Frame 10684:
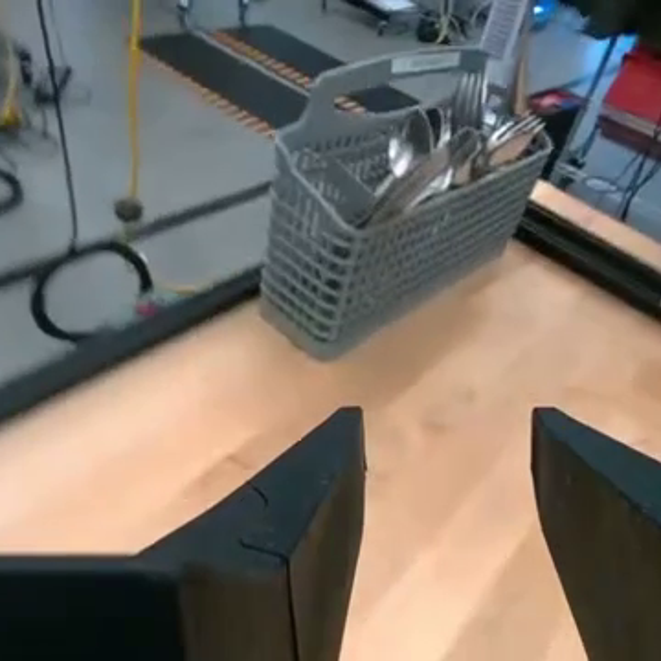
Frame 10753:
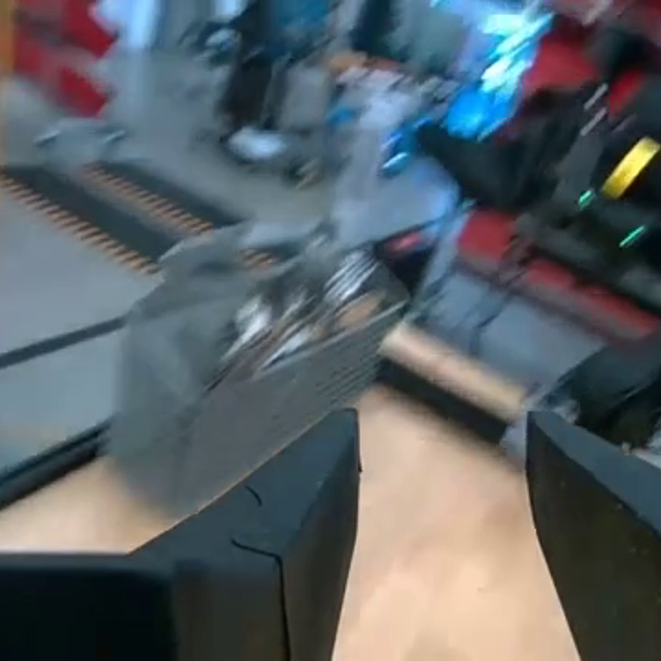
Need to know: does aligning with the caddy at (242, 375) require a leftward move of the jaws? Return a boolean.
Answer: True
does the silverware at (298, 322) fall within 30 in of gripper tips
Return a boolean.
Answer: True
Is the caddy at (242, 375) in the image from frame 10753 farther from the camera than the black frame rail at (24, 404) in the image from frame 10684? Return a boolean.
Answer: True
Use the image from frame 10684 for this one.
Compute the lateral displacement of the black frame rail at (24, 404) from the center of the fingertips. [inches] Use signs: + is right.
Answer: -10
